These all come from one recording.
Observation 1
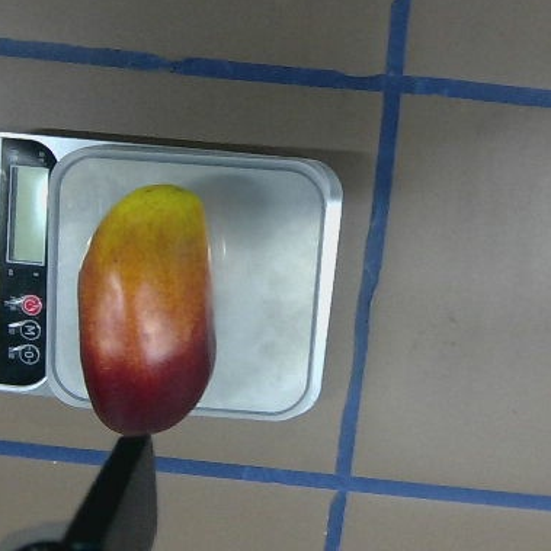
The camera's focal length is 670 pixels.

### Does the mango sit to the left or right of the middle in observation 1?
left

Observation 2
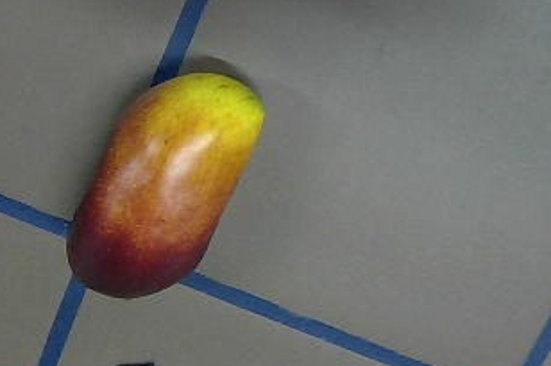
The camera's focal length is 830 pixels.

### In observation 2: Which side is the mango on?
left

